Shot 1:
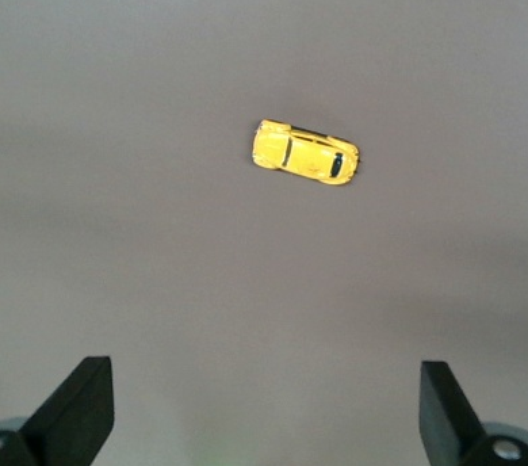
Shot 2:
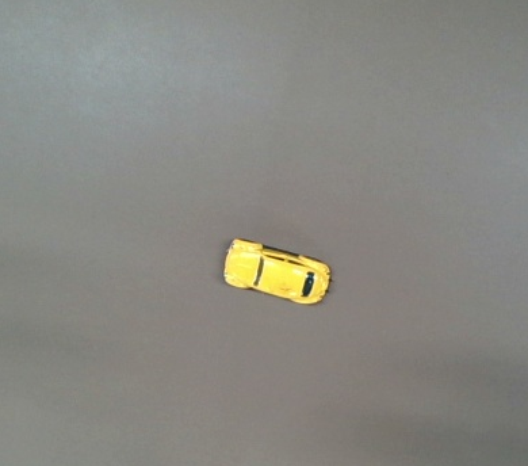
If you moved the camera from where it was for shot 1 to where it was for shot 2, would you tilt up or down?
Up.
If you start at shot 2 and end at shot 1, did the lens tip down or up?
Down.
